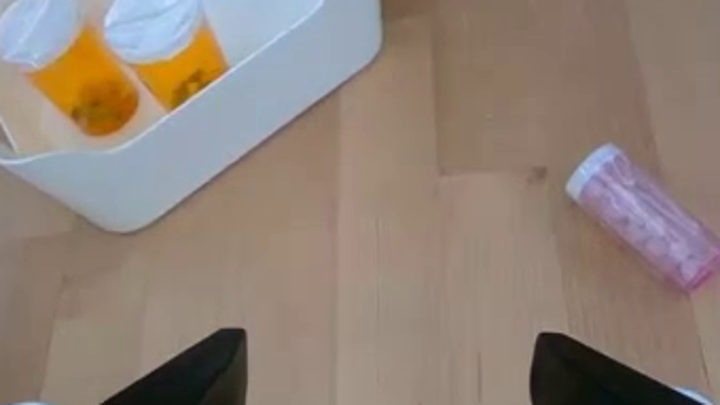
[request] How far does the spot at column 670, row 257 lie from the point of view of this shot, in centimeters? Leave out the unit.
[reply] 26.4
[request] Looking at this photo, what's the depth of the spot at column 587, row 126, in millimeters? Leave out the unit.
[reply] 317
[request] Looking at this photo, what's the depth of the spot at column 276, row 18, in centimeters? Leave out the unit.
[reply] 38.9
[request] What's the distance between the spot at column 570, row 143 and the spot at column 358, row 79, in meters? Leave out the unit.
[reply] 0.111
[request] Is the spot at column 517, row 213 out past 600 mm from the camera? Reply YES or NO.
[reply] NO
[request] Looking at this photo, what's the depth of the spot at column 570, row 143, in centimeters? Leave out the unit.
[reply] 31.5
